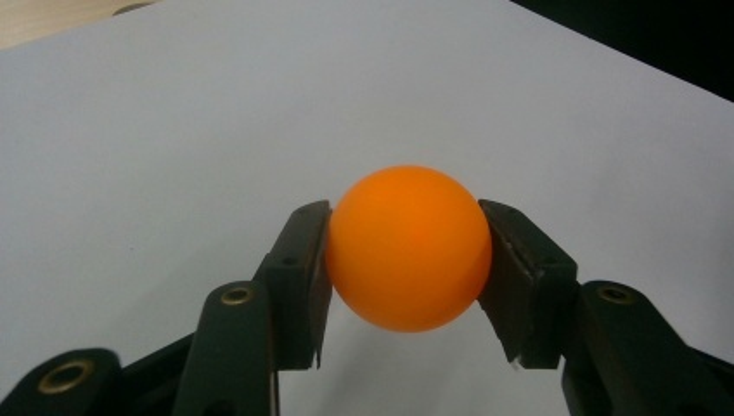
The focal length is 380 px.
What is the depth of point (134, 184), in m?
0.18
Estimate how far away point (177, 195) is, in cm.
17.8
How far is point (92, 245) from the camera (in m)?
0.16
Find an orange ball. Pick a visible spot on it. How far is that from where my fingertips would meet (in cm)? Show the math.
Where the fingertips would meet: pixel (399, 232), depth ≈ 11.4 cm
Orange ball: pixel (409, 243), depth ≈ 6.7 cm
Forward = object depth − fingertip depth = 6.7 − 11.4 = -4.7 cm
Right of the fingertips ≈ -0.2 cm
Down from the fingertips ≈ -0.1 cm
Straight-line distance = √(forward² + right² + down²) = √((-4.7)² + (-0.2)² + (-0.1)²) = 4.7 cm
